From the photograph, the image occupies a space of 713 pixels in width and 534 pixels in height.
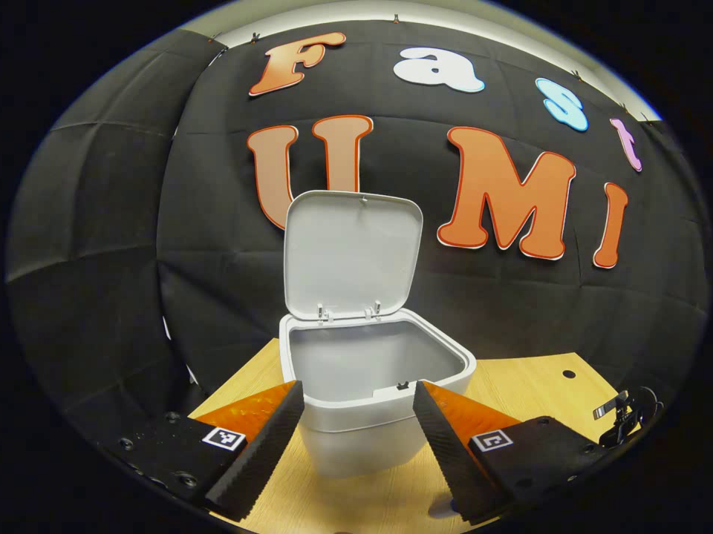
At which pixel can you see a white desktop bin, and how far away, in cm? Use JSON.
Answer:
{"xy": [370, 414], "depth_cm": 17.7}

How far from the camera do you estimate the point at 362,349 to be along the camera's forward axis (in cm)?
41.1

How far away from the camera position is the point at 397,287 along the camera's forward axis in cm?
39.2

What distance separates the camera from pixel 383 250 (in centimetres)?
35.8

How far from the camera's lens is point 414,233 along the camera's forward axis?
36.2cm

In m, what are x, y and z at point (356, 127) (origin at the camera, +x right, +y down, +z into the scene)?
(-0.001, -0.323, 0.407)

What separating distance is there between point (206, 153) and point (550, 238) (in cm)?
95.1

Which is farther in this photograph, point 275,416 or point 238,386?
point 238,386

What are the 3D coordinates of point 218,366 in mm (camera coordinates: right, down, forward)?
(-521, 422, 715)

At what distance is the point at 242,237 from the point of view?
1.922 ft

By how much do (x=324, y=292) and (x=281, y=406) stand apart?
0.256 meters

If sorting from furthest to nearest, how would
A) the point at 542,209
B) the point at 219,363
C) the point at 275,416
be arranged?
1. the point at 219,363
2. the point at 542,209
3. the point at 275,416

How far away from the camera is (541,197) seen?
0.422 metres

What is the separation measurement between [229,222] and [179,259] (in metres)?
0.213

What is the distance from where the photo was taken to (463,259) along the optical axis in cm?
52.4

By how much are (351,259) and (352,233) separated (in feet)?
0.149

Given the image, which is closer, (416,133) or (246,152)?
(416,133)

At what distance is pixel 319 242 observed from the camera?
322mm
